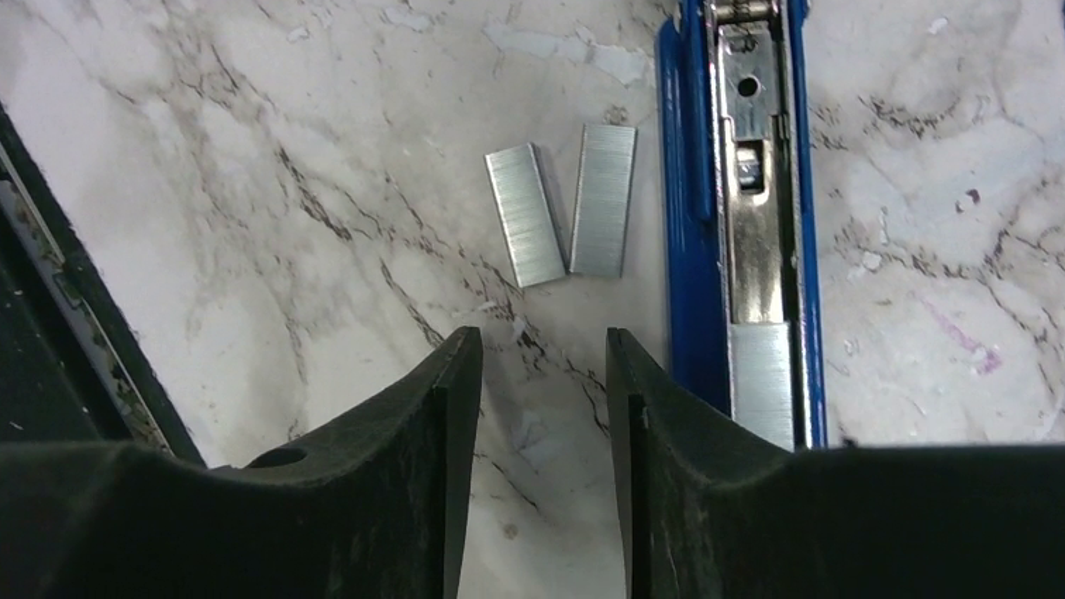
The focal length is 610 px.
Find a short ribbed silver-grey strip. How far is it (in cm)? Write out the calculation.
Pixel: (533, 250)
Opposite edges: (508, 150), (542, 281)
Size in pixels = √((542 - 508)² + (281 - 150)²) = 135 px
Physical size ≈ 3.4 cm
Distance = focal length · physical size / size in pixels = 610 · 3.4 / 135 = 15.4 cm
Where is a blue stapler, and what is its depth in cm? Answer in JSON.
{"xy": [745, 344], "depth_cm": 12.2}
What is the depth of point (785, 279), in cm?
12.0
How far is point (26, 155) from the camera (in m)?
0.172
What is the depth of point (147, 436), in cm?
17.8
